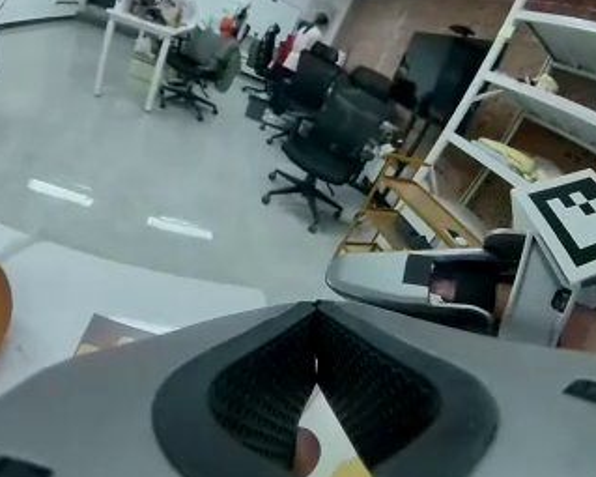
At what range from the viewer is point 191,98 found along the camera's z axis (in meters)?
2.59

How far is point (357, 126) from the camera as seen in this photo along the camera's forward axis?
1.97 meters

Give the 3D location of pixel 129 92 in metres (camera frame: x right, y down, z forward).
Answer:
(-1.709, -1.349, 2.345)

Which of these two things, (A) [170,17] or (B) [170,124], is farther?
(B) [170,124]

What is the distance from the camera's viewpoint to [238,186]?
203.8 cm

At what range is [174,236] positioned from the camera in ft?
4.71

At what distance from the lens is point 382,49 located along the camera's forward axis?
3.19 meters

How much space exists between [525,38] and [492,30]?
39.4 centimetres

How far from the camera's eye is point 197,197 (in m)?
1.73

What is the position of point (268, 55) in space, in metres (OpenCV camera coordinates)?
(-0.493, -2.723, 3.670)

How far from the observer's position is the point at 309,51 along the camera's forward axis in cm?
268.0

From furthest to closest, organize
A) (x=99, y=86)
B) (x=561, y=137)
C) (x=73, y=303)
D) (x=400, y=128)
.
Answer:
(x=400, y=128), (x=99, y=86), (x=561, y=137), (x=73, y=303)

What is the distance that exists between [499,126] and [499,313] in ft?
7.63

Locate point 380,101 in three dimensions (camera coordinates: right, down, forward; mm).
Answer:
(619, -1000, 1891)

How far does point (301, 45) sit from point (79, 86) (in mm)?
2465

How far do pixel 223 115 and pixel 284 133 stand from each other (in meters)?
0.74

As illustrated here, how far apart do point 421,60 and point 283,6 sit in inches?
138.45

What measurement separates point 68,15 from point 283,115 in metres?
4.29

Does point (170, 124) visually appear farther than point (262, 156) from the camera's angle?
No

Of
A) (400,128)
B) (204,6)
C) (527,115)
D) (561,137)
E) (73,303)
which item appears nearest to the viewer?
(73,303)

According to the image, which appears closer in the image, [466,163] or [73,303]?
[73,303]

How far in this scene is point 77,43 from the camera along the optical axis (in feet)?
8.69

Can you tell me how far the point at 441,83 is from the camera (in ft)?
5.79
